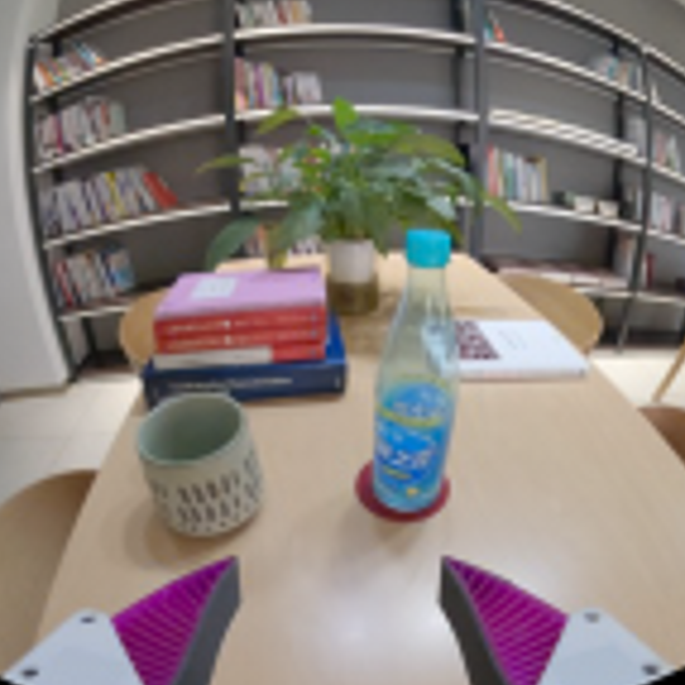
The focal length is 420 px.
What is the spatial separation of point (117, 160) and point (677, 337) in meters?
3.864

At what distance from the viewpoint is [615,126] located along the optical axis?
1866 mm

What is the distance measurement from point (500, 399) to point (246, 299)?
1.089ft

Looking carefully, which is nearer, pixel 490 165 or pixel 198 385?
pixel 198 385

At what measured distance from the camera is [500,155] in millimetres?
1822

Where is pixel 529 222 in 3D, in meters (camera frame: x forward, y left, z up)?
(2.183, -1.069, 0.722)

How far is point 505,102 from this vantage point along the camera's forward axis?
1.835 meters

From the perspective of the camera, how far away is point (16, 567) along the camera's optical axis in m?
0.320

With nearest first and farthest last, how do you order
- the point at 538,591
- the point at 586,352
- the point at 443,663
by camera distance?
1. the point at 443,663
2. the point at 538,591
3. the point at 586,352

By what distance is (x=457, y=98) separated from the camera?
1805 millimetres

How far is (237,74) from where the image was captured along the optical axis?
1520 millimetres

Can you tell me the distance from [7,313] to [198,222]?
1175mm

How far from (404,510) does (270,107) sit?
1792mm

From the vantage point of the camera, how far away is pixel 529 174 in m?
1.870

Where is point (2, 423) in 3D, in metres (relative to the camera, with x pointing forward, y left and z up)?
(1.677, 1.852, -0.363)

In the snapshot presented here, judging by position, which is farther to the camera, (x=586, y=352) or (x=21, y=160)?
(x=21, y=160)

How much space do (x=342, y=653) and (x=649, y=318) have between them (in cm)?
326.9

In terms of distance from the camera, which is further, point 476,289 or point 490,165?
point 490,165

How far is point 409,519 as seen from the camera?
1.085ft

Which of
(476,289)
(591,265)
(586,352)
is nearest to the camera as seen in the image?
(586,352)

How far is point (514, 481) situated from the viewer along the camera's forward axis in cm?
36.8

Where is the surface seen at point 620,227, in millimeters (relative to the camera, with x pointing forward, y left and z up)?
(2144, -1746, 797)

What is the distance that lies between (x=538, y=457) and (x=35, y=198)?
2.256m
